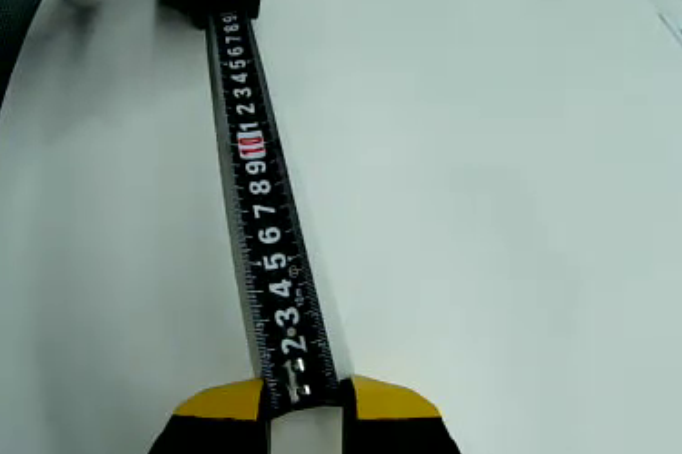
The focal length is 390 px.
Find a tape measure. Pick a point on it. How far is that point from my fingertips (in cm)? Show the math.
Where the fingertips would meet: pixel (317, 362), depth ≈ 12.5 cm
Tape measure: pixel (273, 271), depth ≈ 12.0 cm
Forward = object depth − fingertip depth = 12.0 − 12.5 = -0.5 cm
Right of the fingertips ≈ -1.4 cm
Down from the fingertips ≈ -3.5 cm
Total distance = √(forward² + right² + down²) = √((-0.5)² + (-1.4)² + (-3.5)²) = 3.8 cm
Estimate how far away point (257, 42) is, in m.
0.186
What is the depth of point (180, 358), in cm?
13.1
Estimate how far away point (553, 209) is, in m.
0.151
